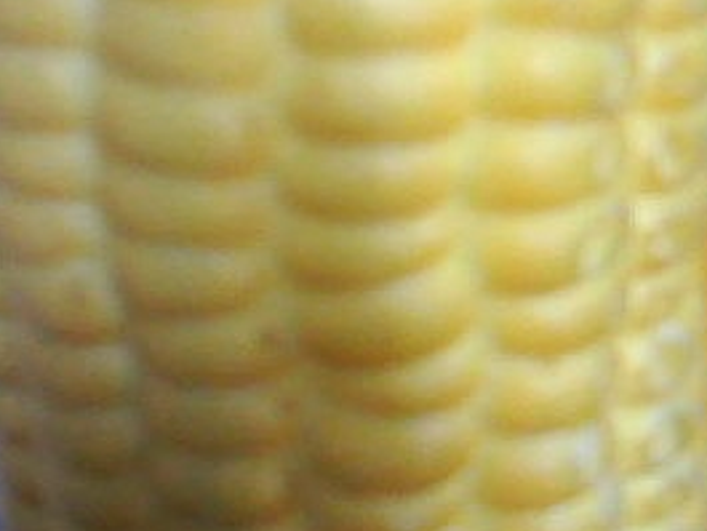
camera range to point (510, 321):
6.7 centimetres
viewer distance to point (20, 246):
6.8 centimetres
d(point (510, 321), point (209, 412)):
1.6 centimetres
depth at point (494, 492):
7.1 centimetres
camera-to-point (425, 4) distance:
6.0 centimetres
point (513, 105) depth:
6.3 centimetres
